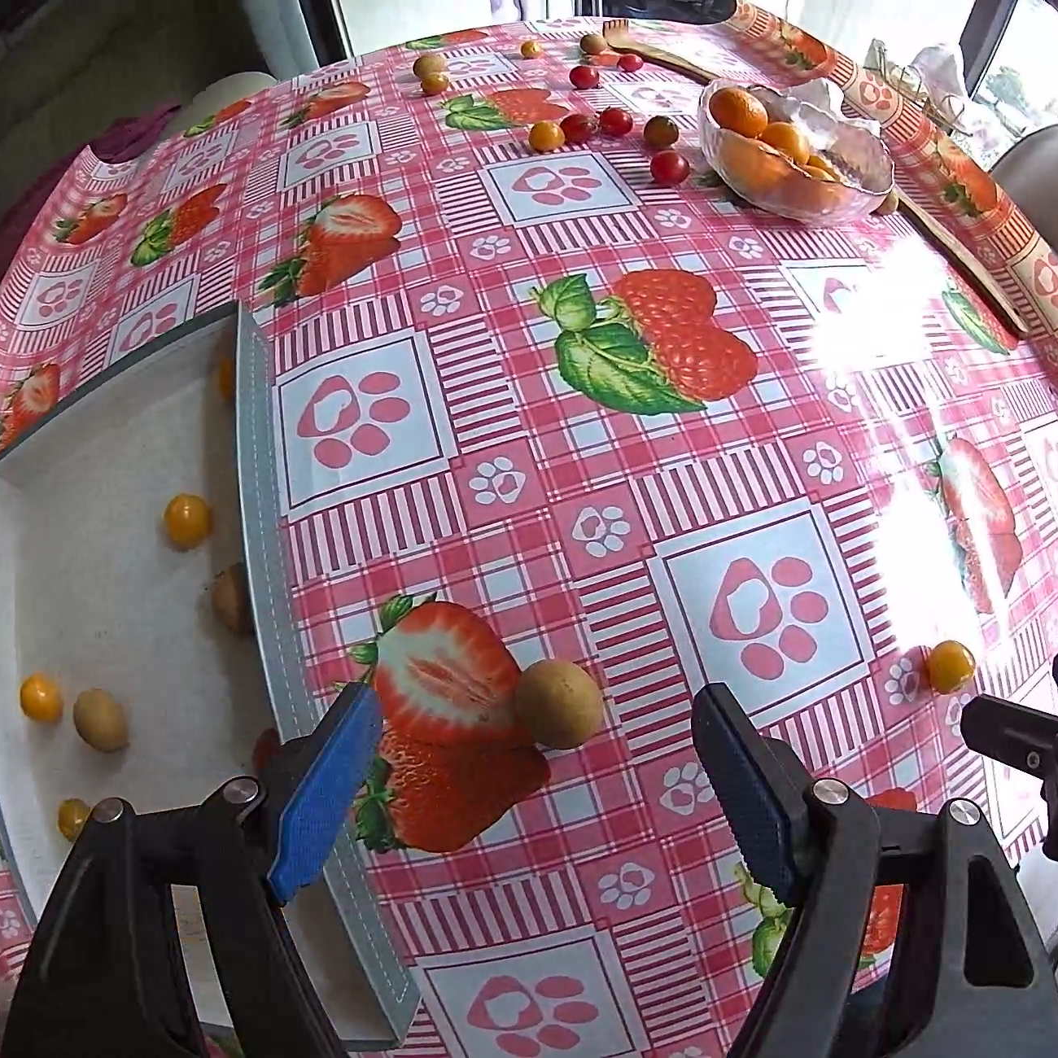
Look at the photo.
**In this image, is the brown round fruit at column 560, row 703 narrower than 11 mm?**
no

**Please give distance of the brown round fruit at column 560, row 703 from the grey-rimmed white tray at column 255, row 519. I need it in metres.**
0.114 m

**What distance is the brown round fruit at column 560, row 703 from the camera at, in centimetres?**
13.5 cm

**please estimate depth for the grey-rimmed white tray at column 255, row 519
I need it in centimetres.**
14.8 cm

